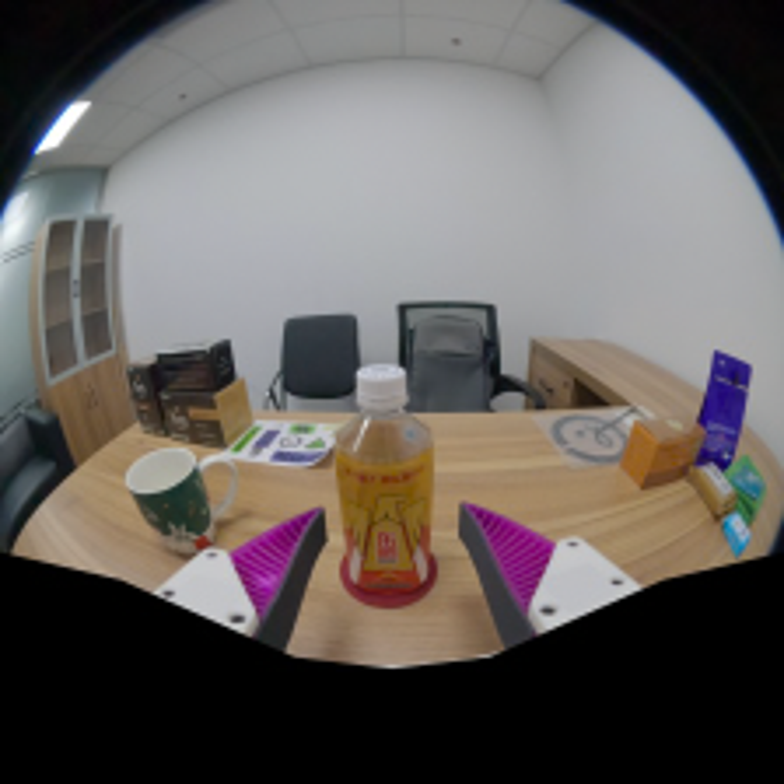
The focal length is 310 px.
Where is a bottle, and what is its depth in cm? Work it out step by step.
Pixel: (386, 505)
Edge pixels: (337, 481), (432, 481)
Span in pixels = 432 - 337 = 95 px
Actual span ~ 5.6 cm
Depth = focal length * actual span / span in pixels = 310 * 5.6 / 95 = 18.3 cm
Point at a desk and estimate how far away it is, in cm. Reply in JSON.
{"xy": [526, 474], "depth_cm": 37.6}
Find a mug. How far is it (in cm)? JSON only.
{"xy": [169, 495], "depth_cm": 20.1}
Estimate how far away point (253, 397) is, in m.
1.775
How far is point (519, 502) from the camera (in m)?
0.324
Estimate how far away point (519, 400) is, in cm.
166.4
